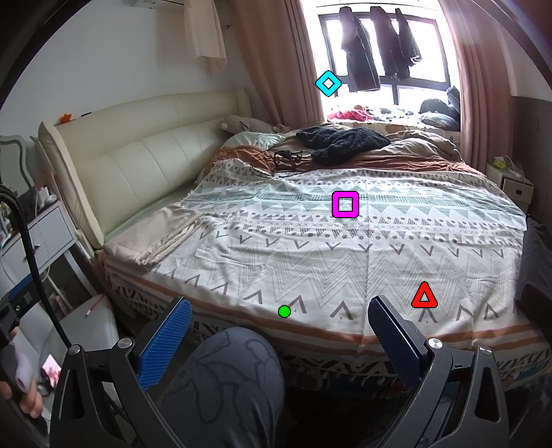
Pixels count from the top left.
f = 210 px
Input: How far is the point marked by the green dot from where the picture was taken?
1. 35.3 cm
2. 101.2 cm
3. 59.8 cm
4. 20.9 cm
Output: 1
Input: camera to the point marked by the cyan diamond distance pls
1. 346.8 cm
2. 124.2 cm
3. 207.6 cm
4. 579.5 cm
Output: 3
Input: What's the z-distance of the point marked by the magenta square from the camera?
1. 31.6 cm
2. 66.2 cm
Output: 2
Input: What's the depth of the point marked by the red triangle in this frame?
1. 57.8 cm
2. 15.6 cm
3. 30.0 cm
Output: 3
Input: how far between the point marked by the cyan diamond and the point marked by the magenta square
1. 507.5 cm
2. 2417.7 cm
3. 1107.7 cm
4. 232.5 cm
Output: 4
